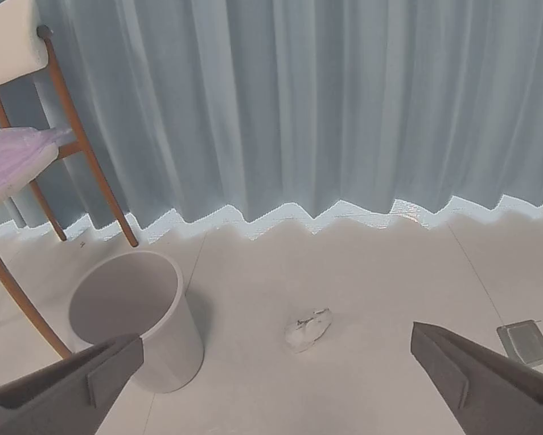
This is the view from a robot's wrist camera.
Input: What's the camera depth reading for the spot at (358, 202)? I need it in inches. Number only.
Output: 38.4
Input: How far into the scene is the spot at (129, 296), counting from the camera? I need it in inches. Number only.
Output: 24.1
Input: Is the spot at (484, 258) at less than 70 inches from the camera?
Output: Yes
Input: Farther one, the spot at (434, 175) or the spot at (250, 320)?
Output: spot at (434, 175)
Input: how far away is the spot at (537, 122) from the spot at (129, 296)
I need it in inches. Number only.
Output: 49.1
